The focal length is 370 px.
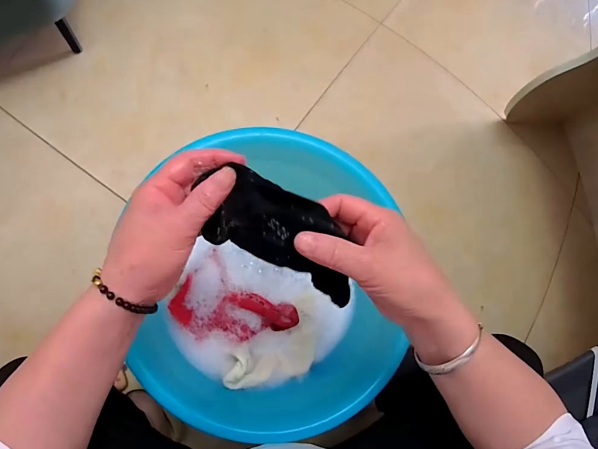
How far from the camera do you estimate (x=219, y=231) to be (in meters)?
0.260

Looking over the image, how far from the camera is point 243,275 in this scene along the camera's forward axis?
0.505m

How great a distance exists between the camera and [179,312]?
0.472 metres

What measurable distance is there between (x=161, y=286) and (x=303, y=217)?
0.109 metres

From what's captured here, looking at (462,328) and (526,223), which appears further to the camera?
(526,223)

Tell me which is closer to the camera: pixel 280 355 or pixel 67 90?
pixel 280 355

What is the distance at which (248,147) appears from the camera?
426 millimetres

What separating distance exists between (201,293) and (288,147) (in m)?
0.226

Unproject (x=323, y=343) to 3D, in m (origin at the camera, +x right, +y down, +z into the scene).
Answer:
(0.036, 0.167, 0.508)

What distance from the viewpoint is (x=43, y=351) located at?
19.9 cm

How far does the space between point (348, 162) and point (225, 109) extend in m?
0.476

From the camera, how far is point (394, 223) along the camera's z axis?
0.266 m

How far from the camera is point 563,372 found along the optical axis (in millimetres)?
519

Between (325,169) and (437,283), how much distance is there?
233 millimetres

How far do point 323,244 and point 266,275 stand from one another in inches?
10.61

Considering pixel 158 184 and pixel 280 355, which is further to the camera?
pixel 280 355

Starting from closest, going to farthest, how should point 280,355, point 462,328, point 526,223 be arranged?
point 462,328, point 280,355, point 526,223

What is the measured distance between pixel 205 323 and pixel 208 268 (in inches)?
2.98

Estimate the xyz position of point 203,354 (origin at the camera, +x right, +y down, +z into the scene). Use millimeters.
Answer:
(-126, 173, 463)

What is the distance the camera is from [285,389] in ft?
1.517

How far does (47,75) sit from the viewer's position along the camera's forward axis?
2.468 feet

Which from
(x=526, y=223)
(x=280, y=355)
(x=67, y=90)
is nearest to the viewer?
(x=280, y=355)

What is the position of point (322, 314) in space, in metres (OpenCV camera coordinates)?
(0.035, 0.127, 0.516)
